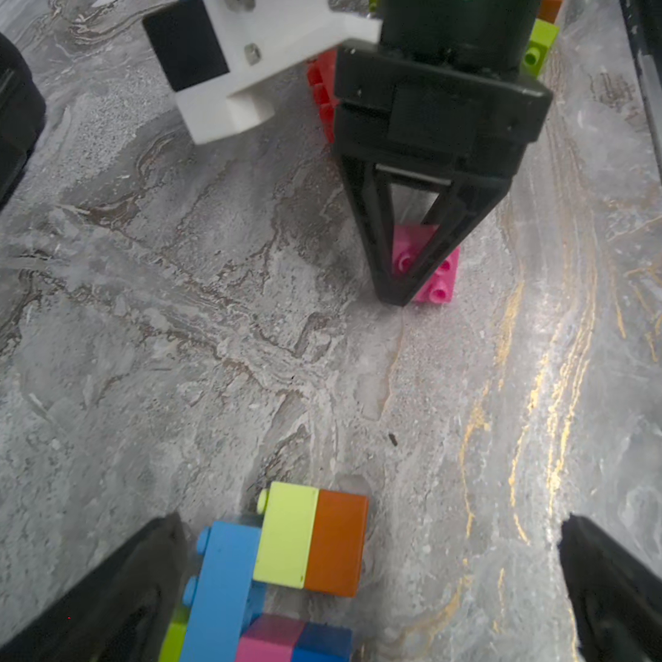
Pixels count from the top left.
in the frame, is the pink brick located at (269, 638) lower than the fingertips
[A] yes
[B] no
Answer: [A] yes
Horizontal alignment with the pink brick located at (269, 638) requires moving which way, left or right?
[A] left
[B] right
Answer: [A] left
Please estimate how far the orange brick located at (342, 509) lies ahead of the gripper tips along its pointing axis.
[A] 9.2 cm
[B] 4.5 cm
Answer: [B] 4.5 cm
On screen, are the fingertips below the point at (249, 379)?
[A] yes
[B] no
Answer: [A] yes
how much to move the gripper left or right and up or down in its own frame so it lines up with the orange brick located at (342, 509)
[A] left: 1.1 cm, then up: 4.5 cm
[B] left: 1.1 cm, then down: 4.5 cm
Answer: [B] left: 1.1 cm, then down: 4.5 cm
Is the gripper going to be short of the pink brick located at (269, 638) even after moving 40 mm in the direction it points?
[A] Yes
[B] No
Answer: [B] No
